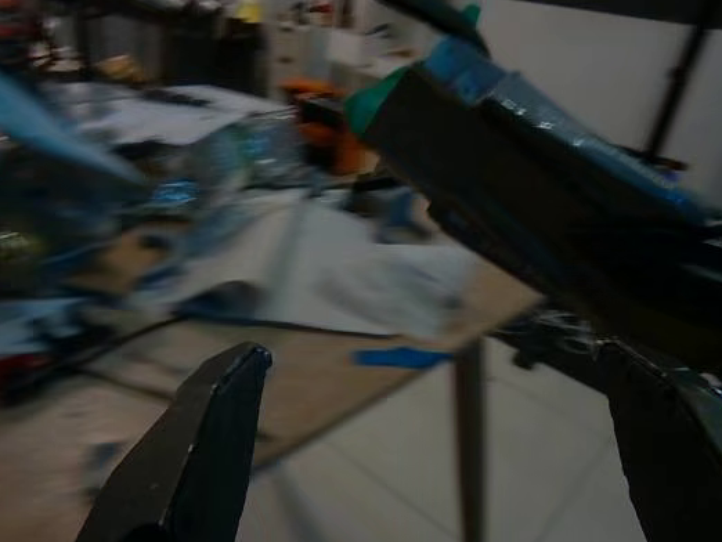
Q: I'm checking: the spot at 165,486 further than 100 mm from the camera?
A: No.
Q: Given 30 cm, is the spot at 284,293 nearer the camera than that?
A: No.
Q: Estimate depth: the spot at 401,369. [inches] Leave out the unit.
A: 13.9
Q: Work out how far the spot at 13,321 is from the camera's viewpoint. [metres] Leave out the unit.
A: 0.341
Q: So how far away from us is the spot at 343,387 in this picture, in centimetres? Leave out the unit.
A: 33.3
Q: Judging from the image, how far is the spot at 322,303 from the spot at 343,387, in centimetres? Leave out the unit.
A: 8.8
